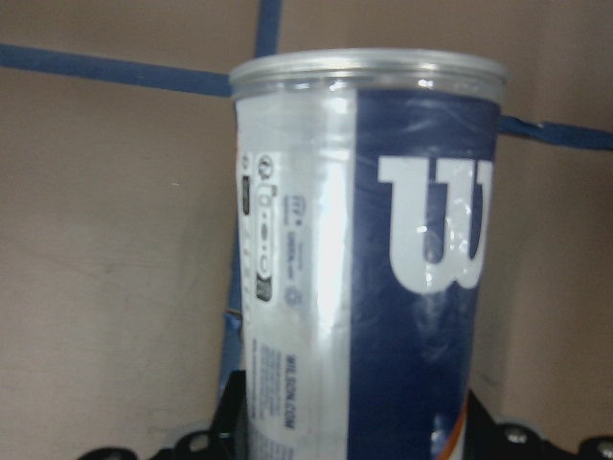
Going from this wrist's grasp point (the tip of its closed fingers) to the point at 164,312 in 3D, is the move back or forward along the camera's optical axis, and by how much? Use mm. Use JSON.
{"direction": "forward", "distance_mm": 53}

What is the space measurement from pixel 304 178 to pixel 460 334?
0.055 metres

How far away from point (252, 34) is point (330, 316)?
14.6 centimetres

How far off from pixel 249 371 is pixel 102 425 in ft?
0.473

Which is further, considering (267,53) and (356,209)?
(267,53)

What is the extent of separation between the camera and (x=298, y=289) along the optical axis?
0.350 ft

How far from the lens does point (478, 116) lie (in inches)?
4.07

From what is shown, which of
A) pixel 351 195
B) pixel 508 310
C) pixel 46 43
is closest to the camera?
pixel 351 195

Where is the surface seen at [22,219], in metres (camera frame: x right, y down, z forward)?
(-0.135, -0.003, 0.205)

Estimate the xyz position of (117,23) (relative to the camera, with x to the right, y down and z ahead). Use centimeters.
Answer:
(-8.6, -9.0, 19.6)

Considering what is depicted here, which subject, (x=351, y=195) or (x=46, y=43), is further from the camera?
(x=46, y=43)

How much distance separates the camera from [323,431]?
10.9 centimetres

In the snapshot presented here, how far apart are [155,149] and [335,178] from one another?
0.131 metres

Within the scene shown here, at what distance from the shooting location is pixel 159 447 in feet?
0.727

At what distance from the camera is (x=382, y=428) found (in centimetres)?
10.8

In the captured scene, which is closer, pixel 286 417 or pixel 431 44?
pixel 286 417

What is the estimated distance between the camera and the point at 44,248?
207 mm

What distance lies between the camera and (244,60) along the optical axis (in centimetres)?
20.0

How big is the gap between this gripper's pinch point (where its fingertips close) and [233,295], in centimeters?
7.7

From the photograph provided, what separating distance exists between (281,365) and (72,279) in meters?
0.144

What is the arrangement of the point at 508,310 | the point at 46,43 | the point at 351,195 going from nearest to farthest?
the point at 351,195 → the point at 46,43 → the point at 508,310

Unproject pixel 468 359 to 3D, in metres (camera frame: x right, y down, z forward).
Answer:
(0.042, 0.036, 0.119)

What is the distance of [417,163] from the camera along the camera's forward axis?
0.327 ft

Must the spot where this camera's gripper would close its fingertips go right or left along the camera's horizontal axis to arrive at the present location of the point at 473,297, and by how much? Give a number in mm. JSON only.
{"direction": "right", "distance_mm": 31}

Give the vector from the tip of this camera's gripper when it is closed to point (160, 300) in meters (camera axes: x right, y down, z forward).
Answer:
(-0.084, -0.025, 0.053)

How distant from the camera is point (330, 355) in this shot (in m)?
0.106

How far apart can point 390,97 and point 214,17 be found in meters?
0.134
